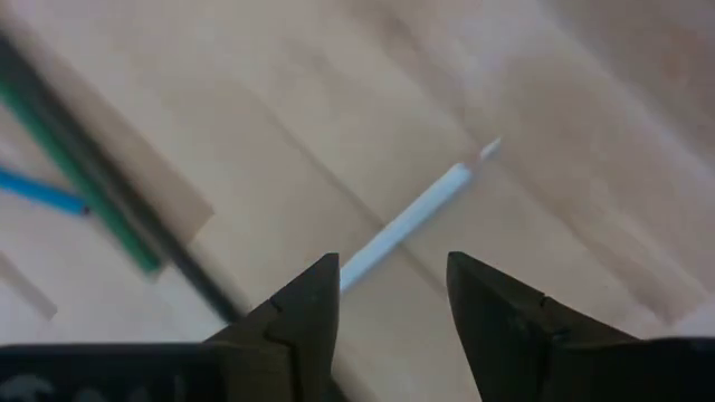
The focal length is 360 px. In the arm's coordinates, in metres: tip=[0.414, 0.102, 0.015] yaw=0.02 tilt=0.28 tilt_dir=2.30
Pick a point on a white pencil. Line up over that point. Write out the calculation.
White pencil: at (419, 212)
Spot straight below the gripper: (401, 242)
Offset right in the picture ≈ 0.006 m
Offset up in the picture ≈ 0.011 m
Picture right, in the arm's axes = (cos(yaw), sin(yaw)) = (cos(0.02), sin(0.02)) = (1.000, 0.020)
Picture up, in the arm's axes = (-sin(yaw), cos(yaw)) = (-0.020, 1.000)
Move = offset right × picture right + offset up × picture up = 0.006 × (1.000, 0.020) + 0.011 × (-0.020, 1.000) = (0.006, 0.011) m
Goal = tip + move = (0.414, 0.102) + (0.006, 0.011) = (0.420, 0.113) m
Length of the move = √(0.006² + 0.011²) = 0.013 m
Lined up before the move (within 0.02 m)? 0.013 < 0.02, so yes
